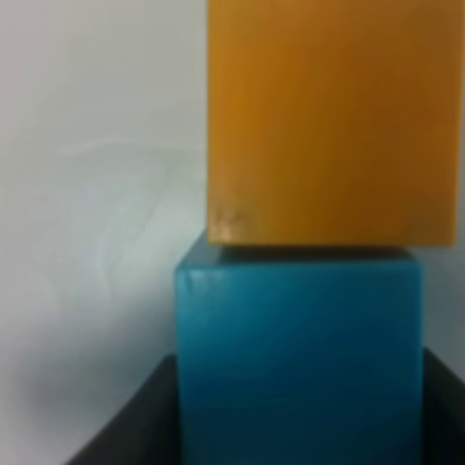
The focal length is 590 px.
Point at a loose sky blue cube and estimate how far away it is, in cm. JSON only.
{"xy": [298, 358], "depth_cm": 9.9}
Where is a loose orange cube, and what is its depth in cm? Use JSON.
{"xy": [334, 115], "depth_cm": 9.2}
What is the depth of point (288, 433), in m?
0.10
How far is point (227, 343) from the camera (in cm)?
9.9
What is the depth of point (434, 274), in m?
0.12
